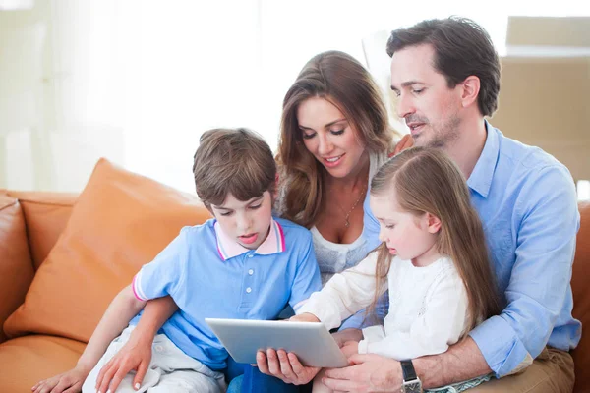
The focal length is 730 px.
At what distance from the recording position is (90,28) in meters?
3.59

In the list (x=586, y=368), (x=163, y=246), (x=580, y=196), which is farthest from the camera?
(x=580, y=196)

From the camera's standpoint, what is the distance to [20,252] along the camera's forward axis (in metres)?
2.34

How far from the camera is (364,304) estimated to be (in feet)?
5.80

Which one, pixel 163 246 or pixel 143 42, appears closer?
pixel 163 246

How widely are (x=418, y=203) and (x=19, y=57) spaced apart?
8.96ft

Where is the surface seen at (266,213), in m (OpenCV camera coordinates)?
(-0.07, 0.04, 1.78)

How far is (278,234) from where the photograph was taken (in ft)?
6.09

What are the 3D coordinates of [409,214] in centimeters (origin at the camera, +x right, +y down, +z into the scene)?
(25, 4, 156)

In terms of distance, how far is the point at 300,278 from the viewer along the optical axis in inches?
71.7

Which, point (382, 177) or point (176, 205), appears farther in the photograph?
point (176, 205)

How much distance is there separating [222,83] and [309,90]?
171 cm

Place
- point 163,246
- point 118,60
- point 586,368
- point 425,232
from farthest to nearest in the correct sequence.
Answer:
point 118,60 > point 163,246 > point 586,368 > point 425,232

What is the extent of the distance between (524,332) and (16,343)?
1.45 m

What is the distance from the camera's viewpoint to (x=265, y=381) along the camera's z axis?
5.40 ft

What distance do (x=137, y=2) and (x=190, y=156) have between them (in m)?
0.79

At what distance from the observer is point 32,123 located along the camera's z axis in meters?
3.68

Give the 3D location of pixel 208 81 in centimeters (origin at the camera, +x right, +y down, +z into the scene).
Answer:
(-42, -56, 356)

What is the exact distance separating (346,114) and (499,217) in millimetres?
469

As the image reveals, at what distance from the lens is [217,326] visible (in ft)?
4.90

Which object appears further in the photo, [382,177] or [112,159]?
[112,159]

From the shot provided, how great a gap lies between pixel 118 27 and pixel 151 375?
2.25 meters

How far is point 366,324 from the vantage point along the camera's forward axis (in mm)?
1832
